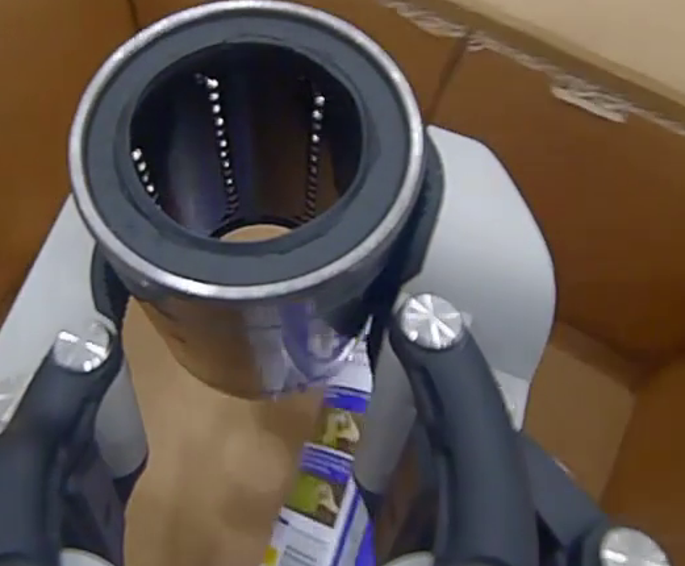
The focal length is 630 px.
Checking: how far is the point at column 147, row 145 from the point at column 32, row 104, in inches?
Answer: Just about 7.0 inches.
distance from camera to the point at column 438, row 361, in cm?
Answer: Somewhere near 8.4 centimeters.
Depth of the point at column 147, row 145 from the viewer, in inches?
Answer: That's 3.7 inches.
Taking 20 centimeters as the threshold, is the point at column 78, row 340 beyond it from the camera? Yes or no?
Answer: No
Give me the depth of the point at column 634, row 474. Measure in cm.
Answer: Somewhere near 30.3 centimeters.
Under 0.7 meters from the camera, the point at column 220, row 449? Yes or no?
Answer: Yes
